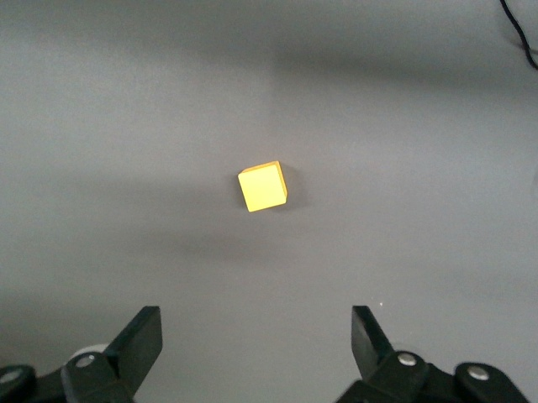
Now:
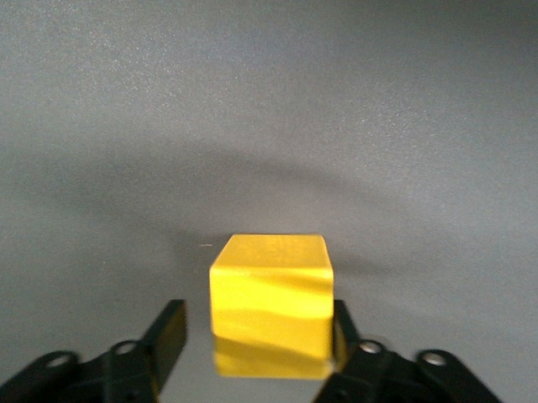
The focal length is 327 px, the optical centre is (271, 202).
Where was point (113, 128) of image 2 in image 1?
[190, 136]
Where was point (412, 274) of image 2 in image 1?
[316, 177]
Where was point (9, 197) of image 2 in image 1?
[155, 169]
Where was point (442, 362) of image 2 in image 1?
on the gripper
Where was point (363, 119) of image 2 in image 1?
[285, 118]
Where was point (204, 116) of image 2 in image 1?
[224, 127]
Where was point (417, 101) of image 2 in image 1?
[304, 108]
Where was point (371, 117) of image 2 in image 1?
[288, 117]
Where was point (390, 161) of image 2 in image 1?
[298, 133]
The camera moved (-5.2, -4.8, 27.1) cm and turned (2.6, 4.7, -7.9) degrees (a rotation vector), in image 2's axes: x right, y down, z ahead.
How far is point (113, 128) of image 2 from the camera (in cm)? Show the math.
Match in image 1: (190, 136)
Lens distortion: small
Corrected for the turn = (190, 136) rotated by (-2.6, -4.7, 7.9) degrees = (171, 137)
Disparity in x = 171 − 113 = 58 px
Pixels from centre = 171 − 271 = -100 px
Depth = (focal length × move right − pixels from centre × move ahead) / disparity = (327 × (-5.2) − (-100) × 27.1) / 58 = (-1700.4 − (-2710)) / 58 = 1009.6 / 58 = 17.4 cm
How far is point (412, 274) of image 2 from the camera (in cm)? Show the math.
Match in image 1: (316, 177)
Lens distortion: small
Corrected for the turn = (316, 177) rotated by (-2.6, -4.7, 7.9) degrees = (291, 197)
Disparity in x = 291 − 412 = -121 px
Pixels from centre = 291 − 271 = 20 px
Depth = (focal length × move right − pixels from centre × move ahead) / disparity = (327 × (-5.2) − 20 × 27.1) / (-121) = (-1700.4 − 542) / (-121) = -2242.4 / (-121) = 18.5 cm
